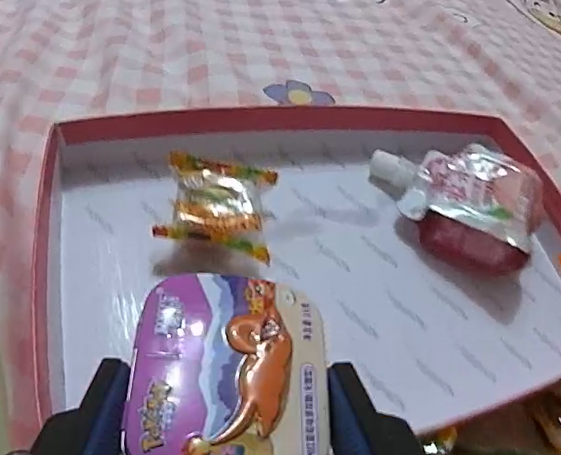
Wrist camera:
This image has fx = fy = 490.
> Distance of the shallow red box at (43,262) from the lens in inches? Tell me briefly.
The camera sees the shallow red box at (43,262) at a depth of 7 inches.
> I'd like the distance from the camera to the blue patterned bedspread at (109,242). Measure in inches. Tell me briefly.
I'd need a view that shows the blue patterned bedspread, and this one doesn't.
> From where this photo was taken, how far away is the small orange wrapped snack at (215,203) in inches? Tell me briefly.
The depth of the small orange wrapped snack at (215,203) is 8 inches.
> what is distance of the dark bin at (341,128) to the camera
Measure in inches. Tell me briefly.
I can't tell, because I don't see any dark bin.
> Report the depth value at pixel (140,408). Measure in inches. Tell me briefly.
The estimated depth of pixel (140,408) from the camera is 4 inches.
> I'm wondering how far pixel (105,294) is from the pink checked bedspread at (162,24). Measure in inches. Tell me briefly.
Taking depth into account, the pink checked bedspread at (162,24) and pixel (105,294) are 11 inches apart.
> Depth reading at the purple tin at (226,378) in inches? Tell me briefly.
The estimated depth of the purple tin at (226,378) from the camera is 4 inches.
